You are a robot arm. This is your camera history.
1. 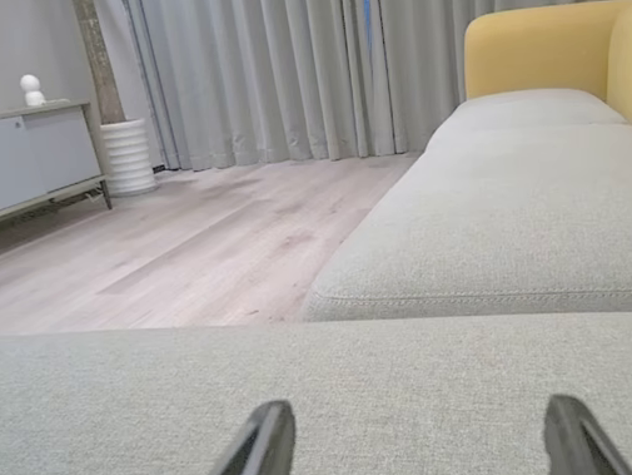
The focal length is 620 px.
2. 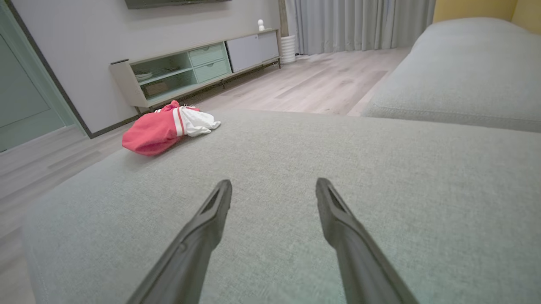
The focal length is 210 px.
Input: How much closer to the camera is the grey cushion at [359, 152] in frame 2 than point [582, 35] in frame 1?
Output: 2.3m
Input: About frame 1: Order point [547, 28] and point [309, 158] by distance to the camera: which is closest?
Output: point [547, 28]
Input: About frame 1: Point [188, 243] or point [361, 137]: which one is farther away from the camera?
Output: point [361, 137]
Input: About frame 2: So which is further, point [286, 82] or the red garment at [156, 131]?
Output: point [286, 82]
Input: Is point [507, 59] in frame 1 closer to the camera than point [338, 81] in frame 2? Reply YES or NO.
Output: NO
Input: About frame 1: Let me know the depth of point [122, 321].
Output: about 1.7m
